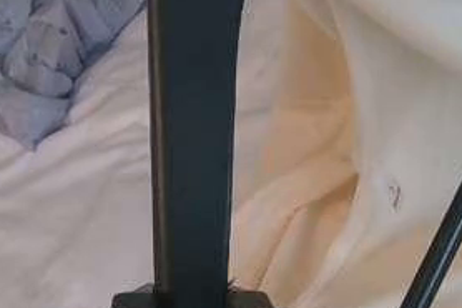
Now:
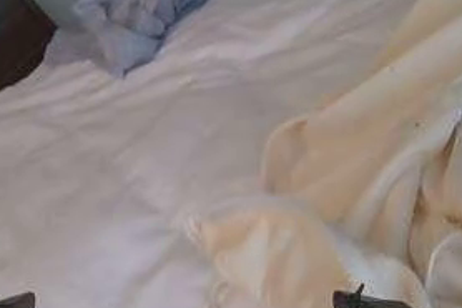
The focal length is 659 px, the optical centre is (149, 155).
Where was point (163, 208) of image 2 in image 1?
out of view
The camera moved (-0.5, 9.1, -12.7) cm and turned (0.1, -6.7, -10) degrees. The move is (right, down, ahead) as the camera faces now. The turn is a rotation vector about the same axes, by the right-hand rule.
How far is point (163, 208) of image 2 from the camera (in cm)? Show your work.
Match in image 1: out of view, so can't triangulate
Depth ≈ 56.4 cm
